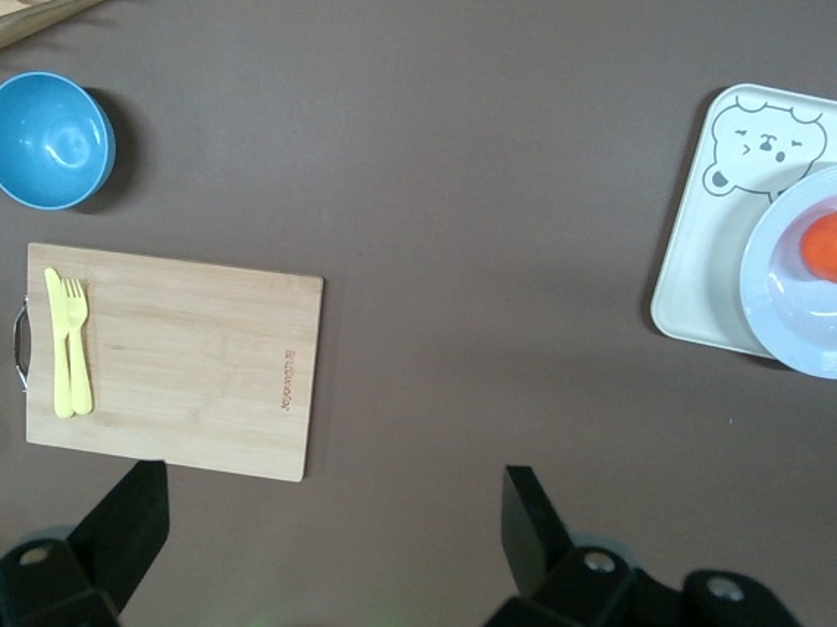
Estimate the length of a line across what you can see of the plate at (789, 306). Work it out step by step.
True span ~ 18.1 cm
Opposite edges: (788, 191), (788, 364)
Apparent span = 364 - 191 = 173 px
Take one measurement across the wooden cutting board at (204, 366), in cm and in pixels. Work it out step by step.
True span ~ 32.4 cm
Opposite edges: (31, 344), (312, 380)
Apparent span = sqrt((312 - 31)**2 + (380 - 344)**2) = 283 px
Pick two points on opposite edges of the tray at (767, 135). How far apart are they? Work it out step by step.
True span ~ 26.7 cm
Opposite edges: (710, 345), (784, 91)
Apparent span = sqrt((784 - 710)**2 + (345 - 91)**2) = 265 px
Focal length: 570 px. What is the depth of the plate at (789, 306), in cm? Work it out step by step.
Depth = focal length * true span / apparent span = 570 * 18.1 / 173 = 59.6 cm
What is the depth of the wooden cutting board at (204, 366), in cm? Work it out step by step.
Depth = focal length * true span / apparent span = 570 * 32.4 / 283 = 65.3 cm
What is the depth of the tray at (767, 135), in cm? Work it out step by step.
Depth = focal length * true span / apparent span = 570 * 26.7 / 265 = 57.4 cm
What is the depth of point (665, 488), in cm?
63.6
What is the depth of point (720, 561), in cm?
64.5
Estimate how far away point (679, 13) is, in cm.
56.2
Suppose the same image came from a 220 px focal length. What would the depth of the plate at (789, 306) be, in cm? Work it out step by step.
Depth = focal length * true span / apparent span = 220 * 18.1 / 173 = 23.0 cm
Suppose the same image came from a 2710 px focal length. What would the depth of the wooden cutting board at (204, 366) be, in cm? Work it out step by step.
Depth = focal length * true span / apparent span = 2710 * 32.4 / 283 = 310.3 cm
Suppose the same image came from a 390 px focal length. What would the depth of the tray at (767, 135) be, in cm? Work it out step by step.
Depth = focal length * true span / apparent span = 390 * 26.7 / 265 = 39.3 cm
